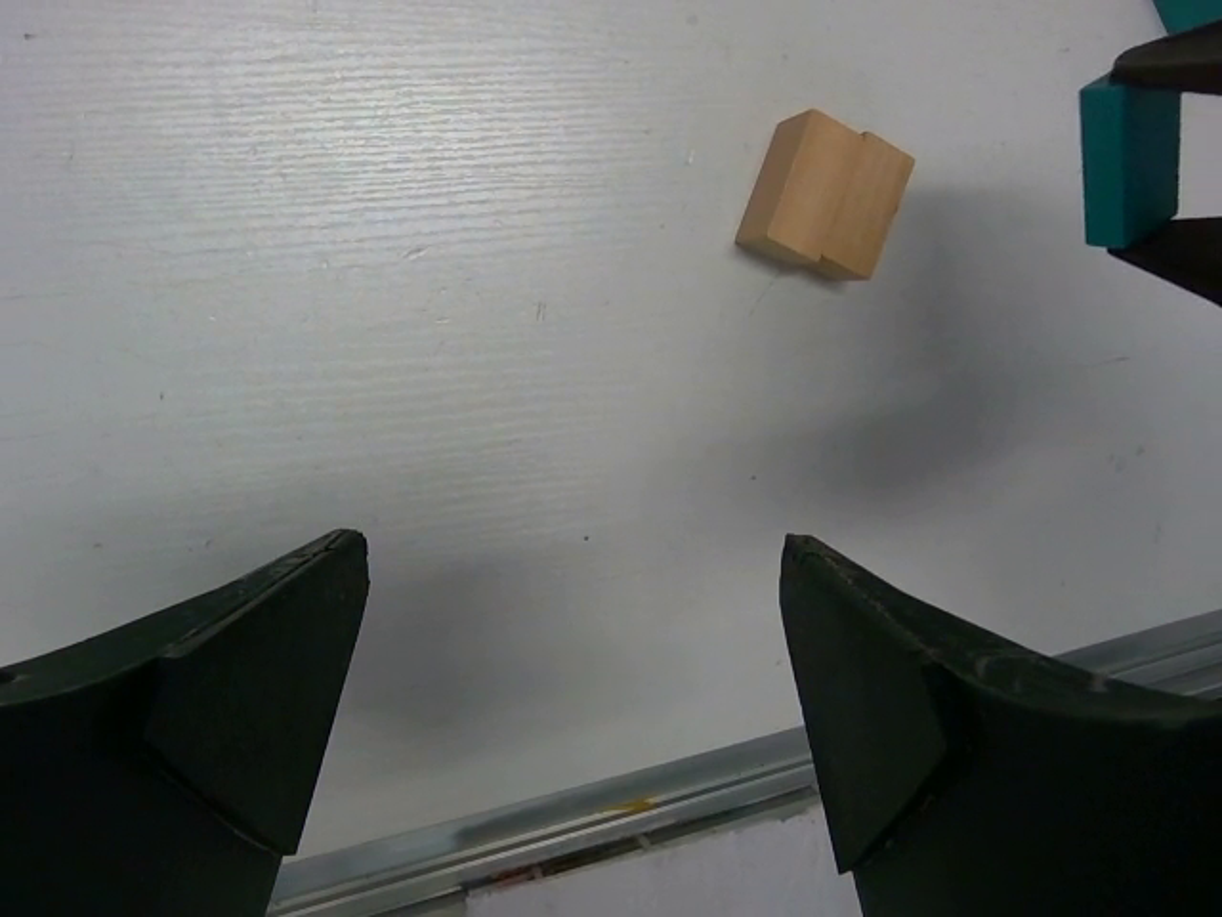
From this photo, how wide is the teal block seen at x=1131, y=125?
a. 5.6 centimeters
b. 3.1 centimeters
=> b
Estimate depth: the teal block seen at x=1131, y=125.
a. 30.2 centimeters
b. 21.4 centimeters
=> b
